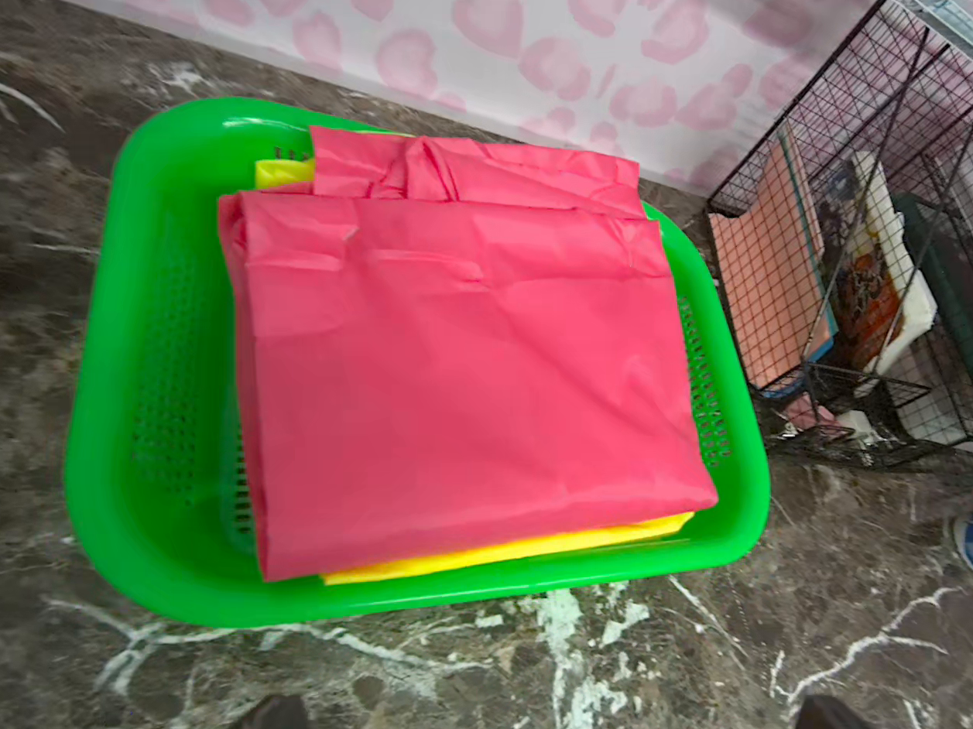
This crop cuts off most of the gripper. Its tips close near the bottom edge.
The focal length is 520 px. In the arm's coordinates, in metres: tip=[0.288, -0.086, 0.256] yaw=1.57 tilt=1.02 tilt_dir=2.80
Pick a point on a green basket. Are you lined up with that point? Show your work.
Green basket: at (155, 472)
Spot straight below the gripper: (344, 709)
Offset right in the image ~ -0.107 m
Offset up in the image ~ 0.094 m
Image right, in the arm's axes = (cos(yaw), sin(yaw)) = (cos(1.57), sin(1.57)) = (0.001, 1.000)
Image up, in the arm's axes = (-sin(yaw), cos(yaw)) = (-1.000, 0.001)
Move = offset right * image right + offset up * image up = -0.107 * (0.001, 1.000) + 0.094 * (-1.000, 0.001) = (-0.094, -0.107) m
Target = tip + move = (0.288, -0.086) + (-0.094, -0.107) = (0.194, -0.193) m
Distance to move = sqrt((-0.094)**2 + (-0.107)**2) = 0.142 m
Lined up (within 0.02 m)? 0.142 >= 0.02, so no
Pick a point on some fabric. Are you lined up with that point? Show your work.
Fabric: at (512, 426)
Spot straight below the gripper: (344, 709)
Offset right in the image ~ 0.044 m
Offset up in the image ~ 0.122 m
Image right, in the arm's axes = (cos(yaw), sin(yaw)) = (cos(1.57), sin(1.57)) = (0.001, 1.000)
Image up, in the arm's axes = (-sin(yaw), cos(yaw)) = (-1.000, 0.001)
Move = offset right * image right + offset up * image up = 0.044 * (0.001, 1.000) + 0.122 * (-1.000, 0.001) = (-0.122, 0.044) m
Target = tip + move = (0.288, -0.086) + (-0.122, 0.044) = (0.166, -0.042) m
Distance to move = sqrt((-0.122)**2 + 0.044**2) = 0.130 m
Lined up (within 0.02 m)? 0.130 >= 0.02, so no
